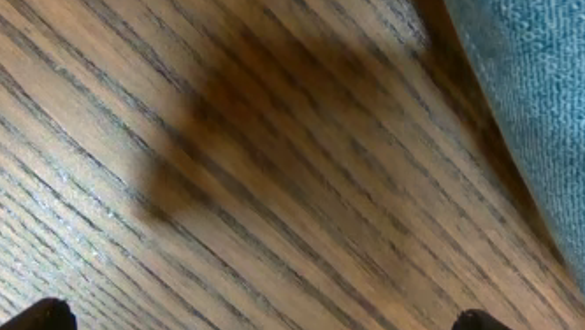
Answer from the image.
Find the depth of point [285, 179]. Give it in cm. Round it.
around 11 centimetres

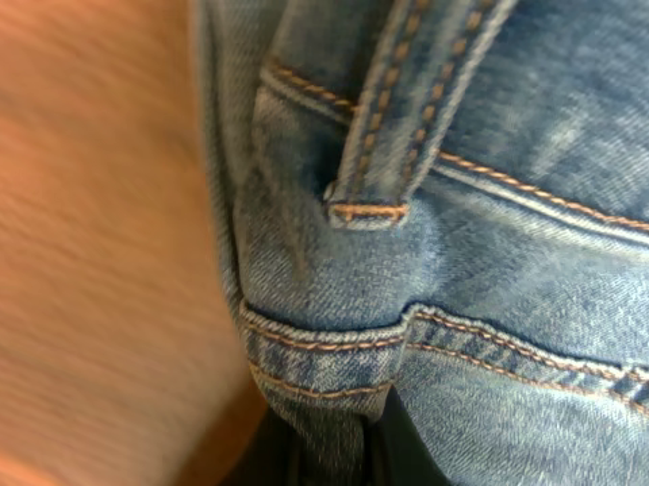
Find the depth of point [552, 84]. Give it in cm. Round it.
around 13 centimetres

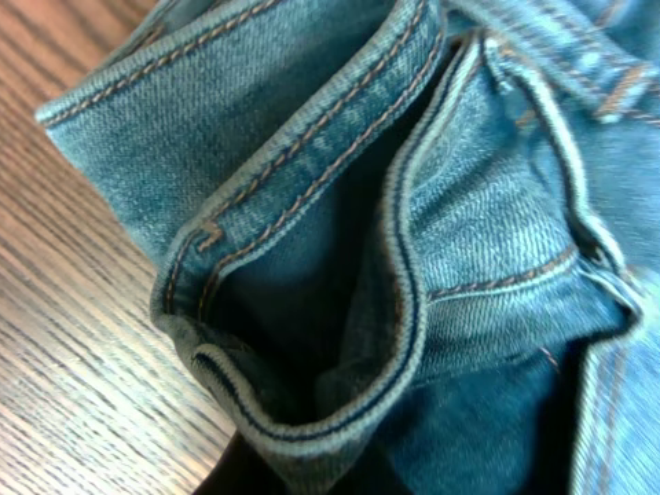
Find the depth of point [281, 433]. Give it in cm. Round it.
around 7 centimetres

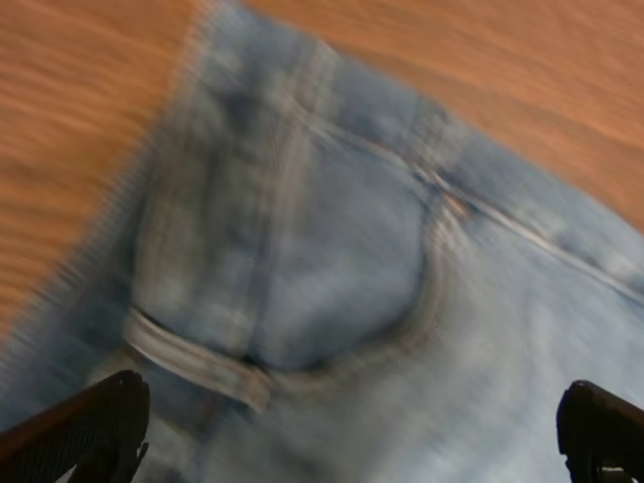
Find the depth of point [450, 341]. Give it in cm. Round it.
around 18 centimetres

